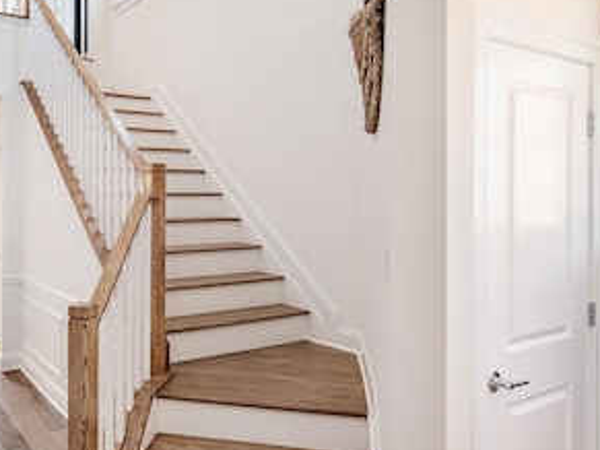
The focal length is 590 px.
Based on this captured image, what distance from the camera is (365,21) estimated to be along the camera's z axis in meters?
2.21

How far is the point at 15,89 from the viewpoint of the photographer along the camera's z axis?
463 cm

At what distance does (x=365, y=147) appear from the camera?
9.62 ft

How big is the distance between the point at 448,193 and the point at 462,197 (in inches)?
2.4

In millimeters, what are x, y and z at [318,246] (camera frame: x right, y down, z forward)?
(82, 129, 3558)

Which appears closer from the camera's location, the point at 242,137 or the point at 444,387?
the point at 444,387

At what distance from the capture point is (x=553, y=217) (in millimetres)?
2284

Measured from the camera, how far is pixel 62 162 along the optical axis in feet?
12.3

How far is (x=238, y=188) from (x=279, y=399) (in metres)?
1.93

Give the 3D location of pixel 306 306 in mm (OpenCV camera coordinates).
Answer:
(13, 491, 3624)

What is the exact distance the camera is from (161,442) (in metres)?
2.48

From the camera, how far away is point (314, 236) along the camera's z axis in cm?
358

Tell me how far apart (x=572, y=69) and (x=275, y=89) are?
187 cm

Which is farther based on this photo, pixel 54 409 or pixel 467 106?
pixel 54 409

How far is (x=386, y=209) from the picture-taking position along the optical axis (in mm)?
2083

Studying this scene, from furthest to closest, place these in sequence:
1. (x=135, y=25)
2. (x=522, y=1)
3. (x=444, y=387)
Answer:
(x=135, y=25)
(x=522, y=1)
(x=444, y=387)

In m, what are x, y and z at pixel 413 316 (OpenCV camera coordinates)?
(0.32, 0.28, 1.89)

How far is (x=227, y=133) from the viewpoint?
427 cm

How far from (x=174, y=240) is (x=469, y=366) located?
2365mm

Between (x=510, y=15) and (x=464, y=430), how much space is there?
128 centimetres

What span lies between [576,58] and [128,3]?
4419 millimetres

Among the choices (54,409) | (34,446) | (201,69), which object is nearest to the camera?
(34,446)

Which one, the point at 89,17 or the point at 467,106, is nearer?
the point at 467,106
